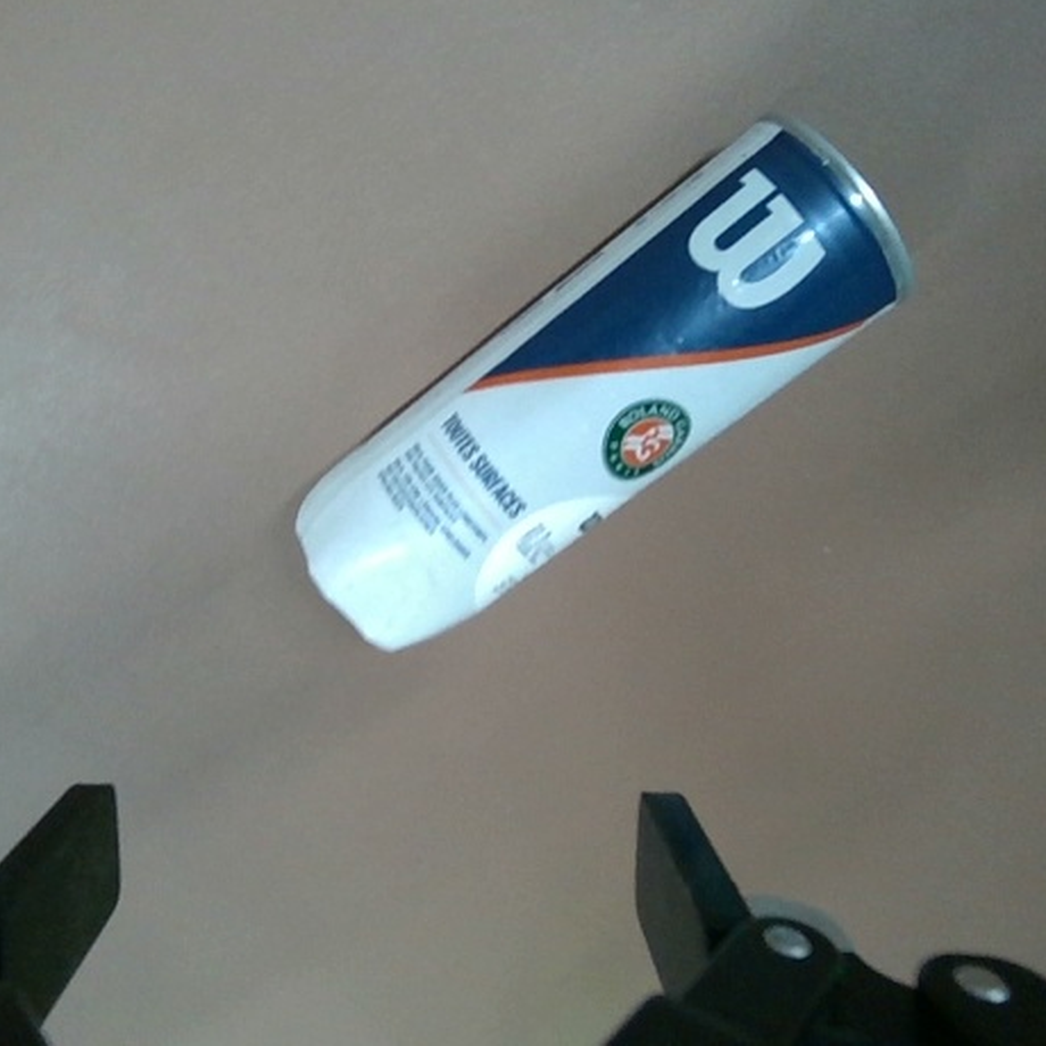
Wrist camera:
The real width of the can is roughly 7.0 cm.
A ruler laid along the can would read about 21.0 cm.
